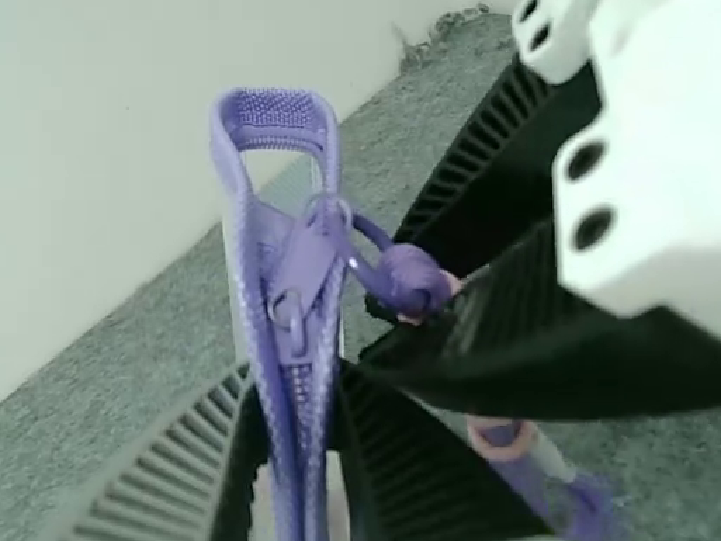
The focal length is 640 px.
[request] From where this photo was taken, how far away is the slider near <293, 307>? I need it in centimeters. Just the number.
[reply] 11.7
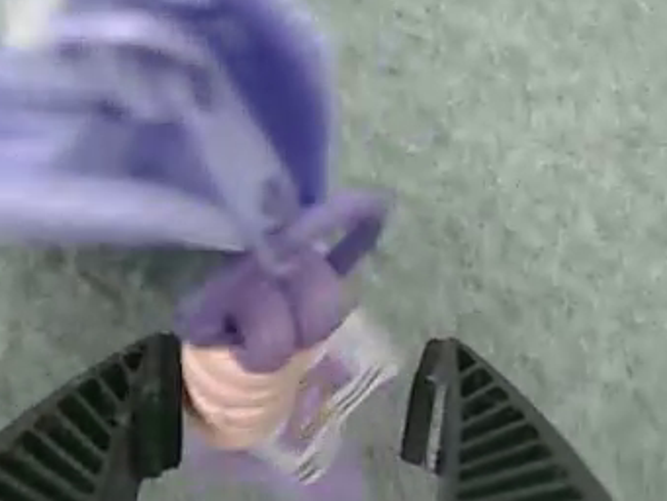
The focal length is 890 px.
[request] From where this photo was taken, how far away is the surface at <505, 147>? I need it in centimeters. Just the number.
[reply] 27.8
